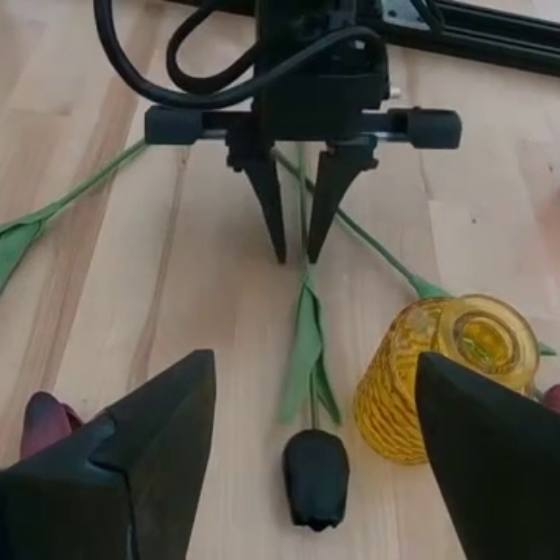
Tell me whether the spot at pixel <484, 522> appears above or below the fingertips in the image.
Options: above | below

below

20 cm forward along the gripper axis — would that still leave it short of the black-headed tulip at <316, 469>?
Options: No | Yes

No

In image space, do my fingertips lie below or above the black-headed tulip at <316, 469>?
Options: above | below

above

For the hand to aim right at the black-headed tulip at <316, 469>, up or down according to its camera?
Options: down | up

down

